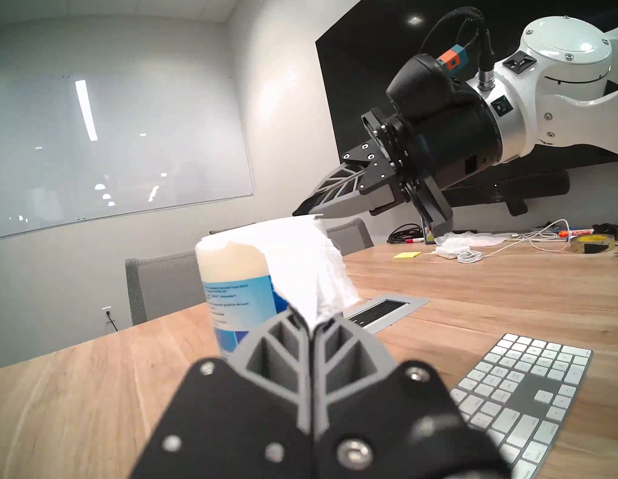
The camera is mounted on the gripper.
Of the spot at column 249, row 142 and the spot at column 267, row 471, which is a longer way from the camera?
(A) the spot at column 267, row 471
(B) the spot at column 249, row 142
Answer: (B) the spot at column 249, row 142
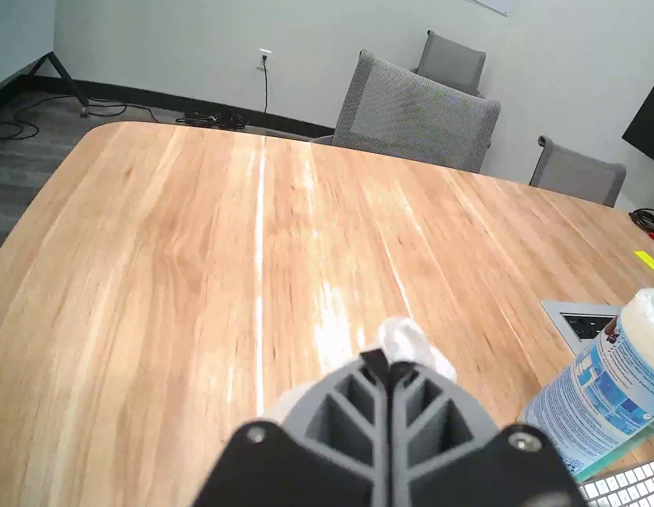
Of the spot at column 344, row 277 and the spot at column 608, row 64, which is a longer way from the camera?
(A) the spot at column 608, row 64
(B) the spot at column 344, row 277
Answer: (A) the spot at column 608, row 64
